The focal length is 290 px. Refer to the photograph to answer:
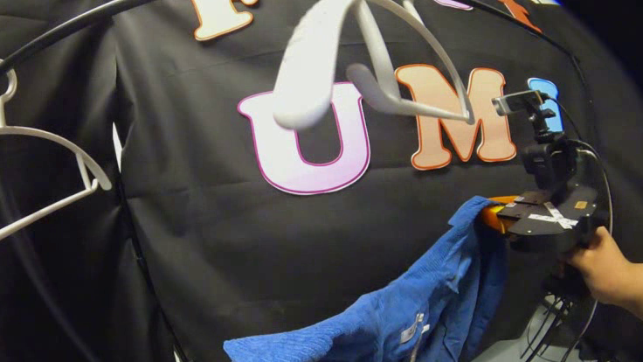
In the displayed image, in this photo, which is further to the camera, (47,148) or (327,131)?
(327,131)

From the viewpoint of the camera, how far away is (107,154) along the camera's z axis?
1.752 ft

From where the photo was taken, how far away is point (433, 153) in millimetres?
656

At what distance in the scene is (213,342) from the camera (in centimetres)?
64.4

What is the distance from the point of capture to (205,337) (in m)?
0.64

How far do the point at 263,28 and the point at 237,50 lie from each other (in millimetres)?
93

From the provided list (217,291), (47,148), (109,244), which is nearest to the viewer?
(47,148)

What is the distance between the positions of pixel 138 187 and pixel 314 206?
445mm

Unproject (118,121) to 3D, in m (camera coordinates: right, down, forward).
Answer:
(-0.505, -0.209, 0.575)

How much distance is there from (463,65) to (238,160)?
25.43 inches

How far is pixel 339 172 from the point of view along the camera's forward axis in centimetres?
66.1

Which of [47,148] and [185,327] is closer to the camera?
[47,148]

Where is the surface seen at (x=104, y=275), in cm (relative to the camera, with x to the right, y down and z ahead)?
(-50.1, 23.3, 46.8)

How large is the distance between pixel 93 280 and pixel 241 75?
65.6 cm

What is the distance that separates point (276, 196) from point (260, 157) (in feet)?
0.36

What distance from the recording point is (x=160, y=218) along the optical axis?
0.61 metres

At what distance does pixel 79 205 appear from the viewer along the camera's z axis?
0.44 m

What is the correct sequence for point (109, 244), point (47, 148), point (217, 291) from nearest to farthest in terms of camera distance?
1. point (47, 148)
2. point (109, 244)
3. point (217, 291)

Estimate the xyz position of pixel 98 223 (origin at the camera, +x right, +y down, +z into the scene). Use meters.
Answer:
(-0.509, 0.088, 0.487)

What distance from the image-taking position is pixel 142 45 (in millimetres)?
569

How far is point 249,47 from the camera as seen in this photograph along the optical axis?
60.9 centimetres

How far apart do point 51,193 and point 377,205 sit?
72.8 centimetres

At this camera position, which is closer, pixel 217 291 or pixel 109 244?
pixel 109 244
